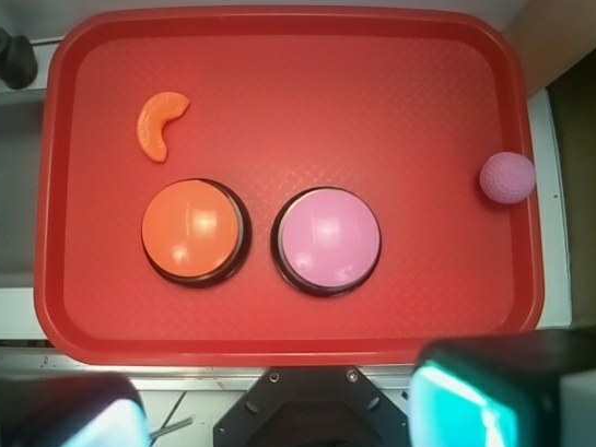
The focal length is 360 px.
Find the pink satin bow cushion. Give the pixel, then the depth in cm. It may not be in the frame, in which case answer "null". null
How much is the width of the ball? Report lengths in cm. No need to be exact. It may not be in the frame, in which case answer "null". Approx. 4 centimeters.
